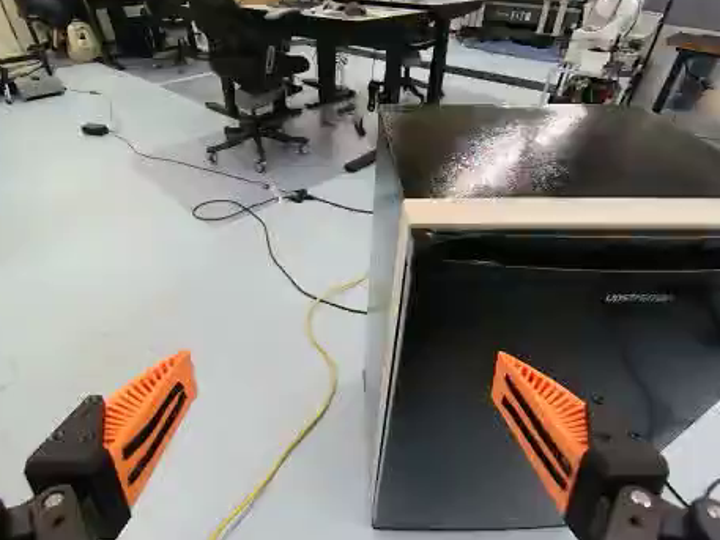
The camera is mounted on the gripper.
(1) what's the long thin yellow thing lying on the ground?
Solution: it's a yellow cable.
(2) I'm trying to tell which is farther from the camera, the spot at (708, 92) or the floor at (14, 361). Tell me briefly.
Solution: Probably the spot at (708, 92).
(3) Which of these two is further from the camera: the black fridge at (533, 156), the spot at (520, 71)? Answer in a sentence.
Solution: The spot at (520, 71) is more distant.
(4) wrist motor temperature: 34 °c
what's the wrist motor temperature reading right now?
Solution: 34 °c
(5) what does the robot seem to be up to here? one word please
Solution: approaching
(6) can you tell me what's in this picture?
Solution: a gripper with two orange fingers is in front of a black mini fridge on a pale floor, with cables, an office chair and desks behind it.
